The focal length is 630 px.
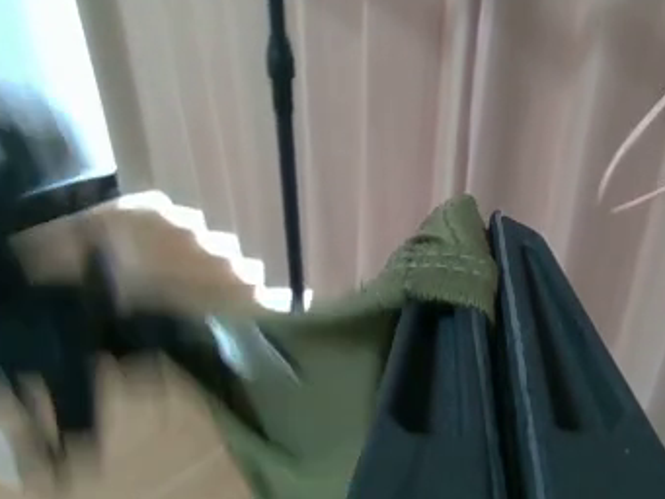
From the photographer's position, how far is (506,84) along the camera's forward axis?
805 millimetres

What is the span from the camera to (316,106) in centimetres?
109.9

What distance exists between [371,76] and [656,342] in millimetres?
554

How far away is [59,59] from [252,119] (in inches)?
34.78

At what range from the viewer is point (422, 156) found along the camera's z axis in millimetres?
983

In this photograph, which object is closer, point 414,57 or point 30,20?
point 414,57

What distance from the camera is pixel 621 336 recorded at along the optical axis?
86.4 cm

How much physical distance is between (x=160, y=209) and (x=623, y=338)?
113.0cm

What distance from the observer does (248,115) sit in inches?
47.56

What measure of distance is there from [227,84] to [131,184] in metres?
0.545

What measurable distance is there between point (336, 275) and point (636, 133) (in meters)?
0.721

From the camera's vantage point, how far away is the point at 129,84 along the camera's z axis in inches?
56.09

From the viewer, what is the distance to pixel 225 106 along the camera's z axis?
1242 mm

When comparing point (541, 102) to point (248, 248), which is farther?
point (248, 248)

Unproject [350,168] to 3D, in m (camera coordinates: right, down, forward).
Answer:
(0.033, -0.134, 1.075)

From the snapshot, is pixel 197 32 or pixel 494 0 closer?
pixel 494 0

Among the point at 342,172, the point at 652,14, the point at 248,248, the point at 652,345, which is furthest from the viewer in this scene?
the point at 248,248

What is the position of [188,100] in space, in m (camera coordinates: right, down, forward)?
(-0.276, -0.292, 1.314)

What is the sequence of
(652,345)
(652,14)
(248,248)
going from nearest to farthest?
(652,14), (652,345), (248,248)

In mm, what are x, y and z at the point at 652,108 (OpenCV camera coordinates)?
(364, -162, 681)

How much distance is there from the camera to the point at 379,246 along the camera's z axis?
111.6cm

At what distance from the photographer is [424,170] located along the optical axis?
3.271 ft

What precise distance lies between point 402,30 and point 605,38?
0.290 metres
